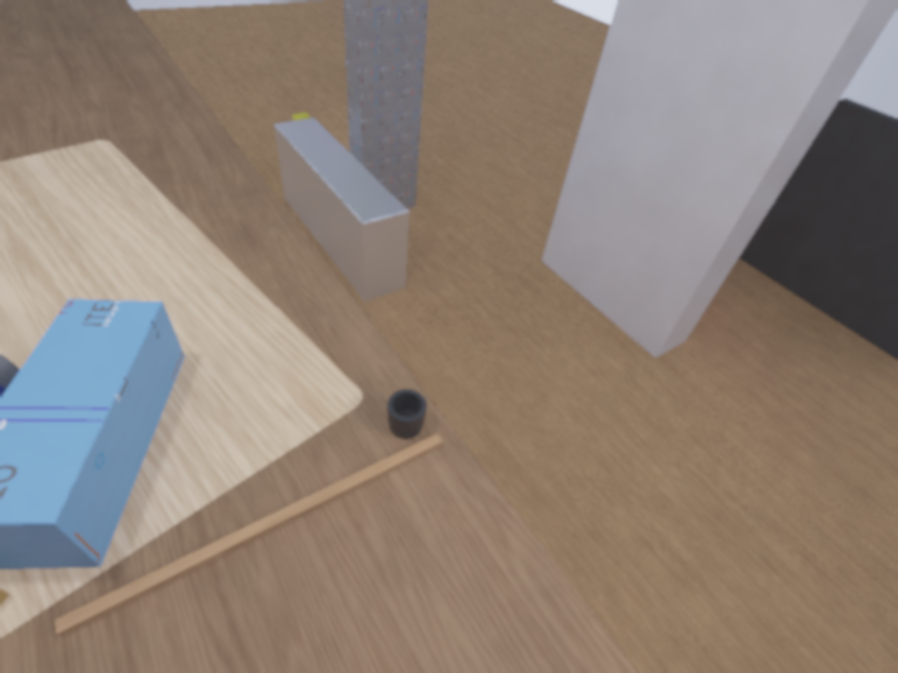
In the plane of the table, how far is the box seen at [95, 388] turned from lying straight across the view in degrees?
87
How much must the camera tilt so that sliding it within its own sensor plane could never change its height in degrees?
44
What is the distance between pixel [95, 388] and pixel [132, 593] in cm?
13
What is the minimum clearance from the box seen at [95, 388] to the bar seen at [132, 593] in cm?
2
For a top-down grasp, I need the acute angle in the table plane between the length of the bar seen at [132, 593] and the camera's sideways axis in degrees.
33
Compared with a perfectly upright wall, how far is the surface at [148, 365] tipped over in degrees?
0
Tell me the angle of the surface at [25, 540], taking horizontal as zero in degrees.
90
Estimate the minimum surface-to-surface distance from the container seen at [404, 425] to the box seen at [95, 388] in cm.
18
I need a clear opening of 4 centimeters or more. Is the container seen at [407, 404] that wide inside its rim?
no
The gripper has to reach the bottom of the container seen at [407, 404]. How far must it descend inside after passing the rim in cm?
2
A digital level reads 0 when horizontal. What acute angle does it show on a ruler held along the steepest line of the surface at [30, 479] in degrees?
0
